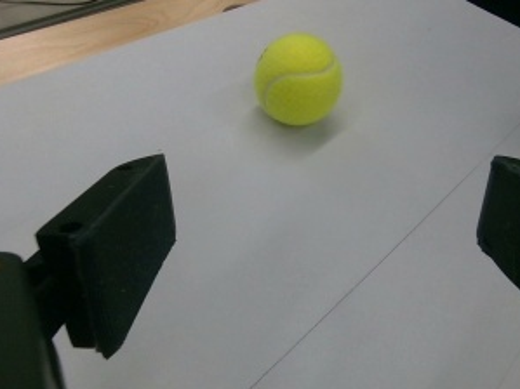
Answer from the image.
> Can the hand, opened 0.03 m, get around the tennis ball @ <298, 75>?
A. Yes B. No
B
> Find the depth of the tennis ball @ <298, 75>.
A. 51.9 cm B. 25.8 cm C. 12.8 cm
B
